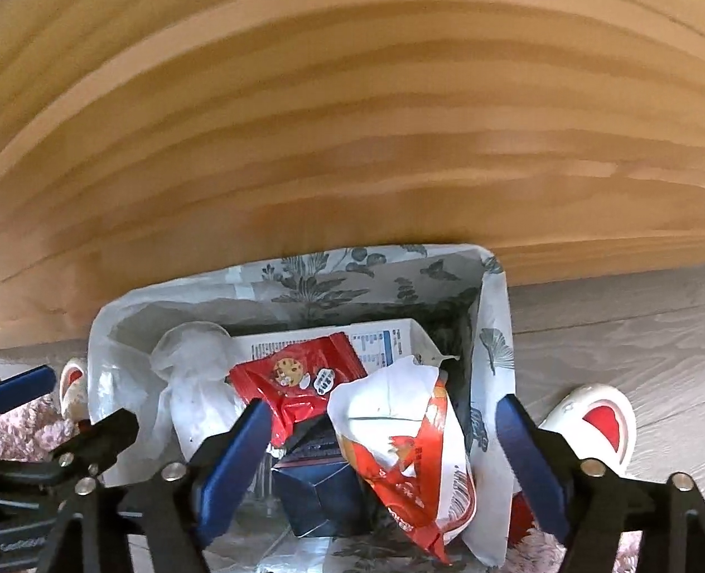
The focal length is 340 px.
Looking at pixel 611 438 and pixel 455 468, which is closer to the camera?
pixel 455 468

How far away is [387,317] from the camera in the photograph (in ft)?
0.94

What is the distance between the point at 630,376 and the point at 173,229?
0.47 meters

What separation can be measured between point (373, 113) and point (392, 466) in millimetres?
162

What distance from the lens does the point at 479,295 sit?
185 millimetres

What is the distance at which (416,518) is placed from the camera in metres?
0.14

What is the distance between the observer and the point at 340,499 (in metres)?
0.20

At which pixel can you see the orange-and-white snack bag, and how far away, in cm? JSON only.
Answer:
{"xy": [415, 452], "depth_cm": 15.8}

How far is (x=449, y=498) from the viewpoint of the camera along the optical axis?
13.6 cm

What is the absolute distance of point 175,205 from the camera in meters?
0.14

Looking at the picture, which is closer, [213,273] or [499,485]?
[499,485]

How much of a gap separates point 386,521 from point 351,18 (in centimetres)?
26.7

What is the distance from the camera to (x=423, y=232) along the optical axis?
7.25 inches

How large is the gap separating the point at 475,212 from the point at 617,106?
9.1cm

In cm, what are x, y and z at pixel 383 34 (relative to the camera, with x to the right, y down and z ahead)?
(0.6, -6.6, 7.2)

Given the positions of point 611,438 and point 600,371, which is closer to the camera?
point 611,438

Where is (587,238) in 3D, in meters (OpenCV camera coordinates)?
(0.160, -0.036, 0.196)

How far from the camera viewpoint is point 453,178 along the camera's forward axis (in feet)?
0.45
